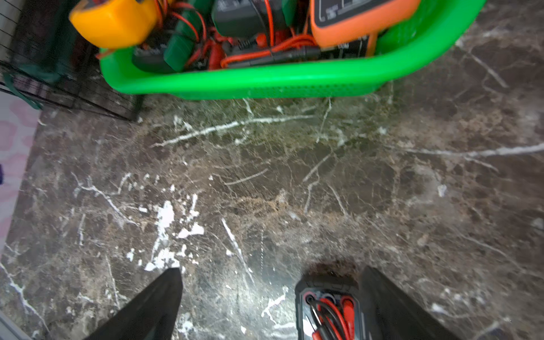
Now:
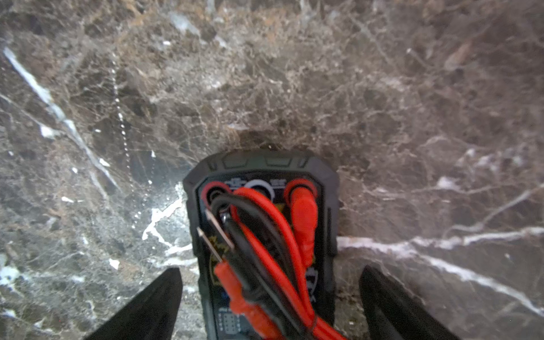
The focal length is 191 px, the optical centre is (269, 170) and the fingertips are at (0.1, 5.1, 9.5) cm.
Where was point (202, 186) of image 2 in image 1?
[303, 293]
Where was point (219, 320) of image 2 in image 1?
out of view
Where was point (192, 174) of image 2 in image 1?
[298, 286]
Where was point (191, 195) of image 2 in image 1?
[299, 296]
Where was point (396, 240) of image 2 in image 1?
out of view
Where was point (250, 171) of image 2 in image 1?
[325, 289]
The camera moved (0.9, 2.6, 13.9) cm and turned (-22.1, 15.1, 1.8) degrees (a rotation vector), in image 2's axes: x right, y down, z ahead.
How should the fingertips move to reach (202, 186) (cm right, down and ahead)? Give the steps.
Match in image 1: (303, 293)
Lens distortion: small
With the camera's turn undone = (303, 293) rotated by (22.1, -15.1, -1.8) degrees = (253, 205)
Disparity in x = 253 - 202 = 51 px
Pixels from centre = 253 - 269 = -16 px
Depth = (focal length * move right - pixels from centre * move ahead) / disparity = (191 * 0.9 - (-16) * 13.9) / 51 = (171.9 - (-222.4)) / 51 = 394.3 / 51 = 7.7 cm
Right of the camera = (x - centre x) * depth / focal length = (202 - 269) * 7.7 / 191 = -2.7 cm
Down from the camera = (y - centre y) * depth / focal length = (186 - 170) * 7.7 / 191 = 0.6 cm
Offset = (right, down, depth) - fingertips = (-2.7, 0.6, 7.7) - (0.1, 5.1, 9.5) = (-2.8, -4.5, -1.8) cm
Is that point where the fingertips would close? no
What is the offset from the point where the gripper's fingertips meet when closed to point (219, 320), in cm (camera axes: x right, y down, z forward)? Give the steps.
Match in image 1: out of view, so can't triangulate
Depth by eye ≈ 9.4 cm
Right of the camera ≈ -2.5 cm
Down from the camera ≈ 6.9 cm
Offset = (right, down, depth) - fingertips = (-2.5, 6.9, 9.4) - (0.1, 5.1, 9.5) = (-2.6, 1.8, -0.1) cm
Is that point where the fingertips would close? maybe
